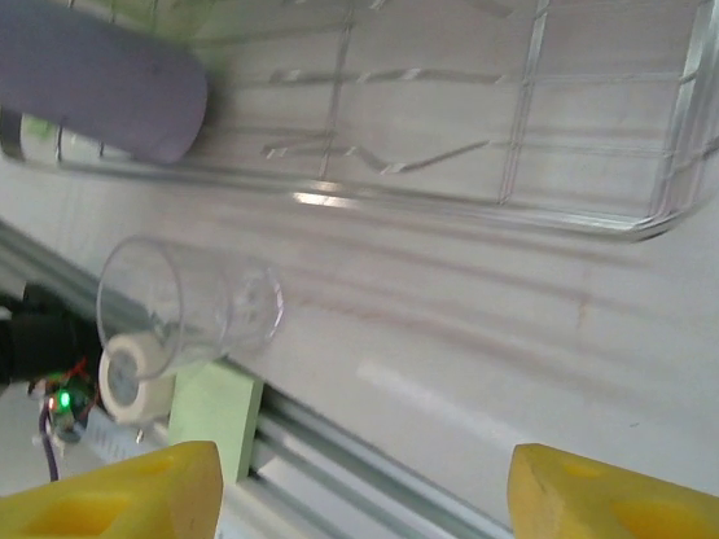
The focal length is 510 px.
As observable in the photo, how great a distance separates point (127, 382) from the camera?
0.39 metres

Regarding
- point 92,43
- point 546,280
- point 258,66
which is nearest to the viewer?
point 546,280

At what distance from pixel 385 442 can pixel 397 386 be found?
0.04 metres

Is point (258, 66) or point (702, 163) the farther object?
point (258, 66)

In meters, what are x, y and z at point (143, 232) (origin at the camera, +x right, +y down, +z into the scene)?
(-0.185, -0.031, 0.435)

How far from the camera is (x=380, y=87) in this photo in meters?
0.30

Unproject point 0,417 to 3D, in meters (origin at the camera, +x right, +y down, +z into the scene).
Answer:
(-0.423, 0.175, 0.587)

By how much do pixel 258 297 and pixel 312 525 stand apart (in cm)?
15.4

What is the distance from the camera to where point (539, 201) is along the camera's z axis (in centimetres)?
25.3

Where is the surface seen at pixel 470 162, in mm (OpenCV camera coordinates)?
(59, -57, 273)

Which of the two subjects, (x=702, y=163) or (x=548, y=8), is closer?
(x=702, y=163)

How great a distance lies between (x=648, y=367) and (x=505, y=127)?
0.439 ft

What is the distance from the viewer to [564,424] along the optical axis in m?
0.24

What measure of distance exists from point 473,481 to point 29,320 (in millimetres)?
400

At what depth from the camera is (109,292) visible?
0.32 metres

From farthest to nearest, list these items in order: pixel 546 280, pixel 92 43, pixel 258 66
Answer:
pixel 258 66
pixel 92 43
pixel 546 280

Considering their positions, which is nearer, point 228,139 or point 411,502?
point 411,502

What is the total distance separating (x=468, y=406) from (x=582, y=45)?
0.616 ft

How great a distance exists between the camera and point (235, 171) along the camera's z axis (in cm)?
37.1

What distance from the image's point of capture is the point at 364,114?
1.018 ft

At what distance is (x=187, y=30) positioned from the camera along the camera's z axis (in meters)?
0.40

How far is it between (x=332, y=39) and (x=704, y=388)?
27.8 centimetres

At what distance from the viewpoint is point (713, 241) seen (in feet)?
0.70
